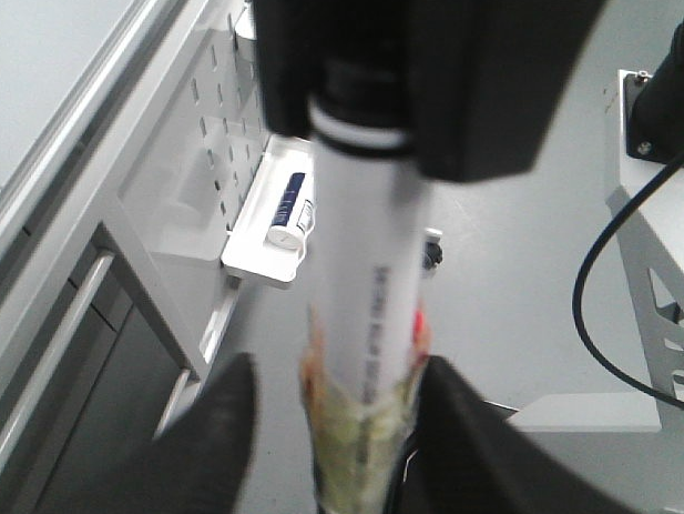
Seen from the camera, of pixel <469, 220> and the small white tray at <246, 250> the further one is pixel <469, 220>.
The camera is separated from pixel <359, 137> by 0.063 m.
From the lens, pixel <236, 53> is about 0.483 m away.
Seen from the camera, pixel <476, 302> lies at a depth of 1.130 m.
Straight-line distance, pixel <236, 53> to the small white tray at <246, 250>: 0.237 m.
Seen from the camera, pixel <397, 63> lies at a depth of 0.060 m.
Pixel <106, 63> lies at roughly 0.279 m from the camera.
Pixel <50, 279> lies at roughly 0.283 m from the camera.
